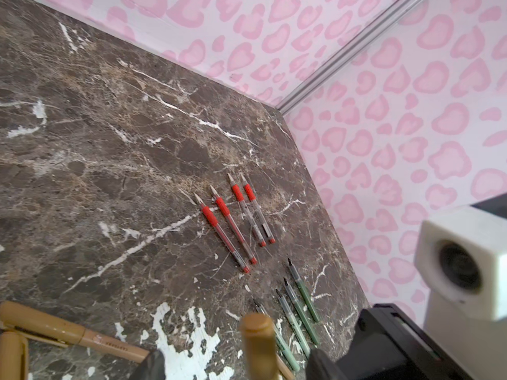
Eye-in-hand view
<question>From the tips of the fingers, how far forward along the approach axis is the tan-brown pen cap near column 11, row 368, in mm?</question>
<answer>47 millimeters</answer>
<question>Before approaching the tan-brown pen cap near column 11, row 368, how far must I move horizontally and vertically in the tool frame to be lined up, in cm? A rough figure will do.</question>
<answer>Left: 15 centimeters, then down: 7 centimeters</answer>
